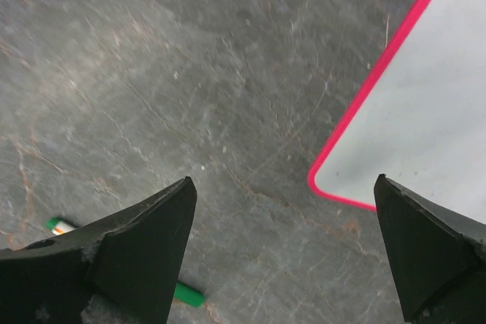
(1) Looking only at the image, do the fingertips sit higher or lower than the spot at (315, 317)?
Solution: The fingertips are higher in the image.
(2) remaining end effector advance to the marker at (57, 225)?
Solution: Approx. 2.9 centimetres.
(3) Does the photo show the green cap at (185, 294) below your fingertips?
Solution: Yes.
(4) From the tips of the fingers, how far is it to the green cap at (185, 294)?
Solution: About 18.9 centimetres from the green cap at (185, 294).
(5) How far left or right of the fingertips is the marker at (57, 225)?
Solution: 18.1 centimetres to the left, more or less.
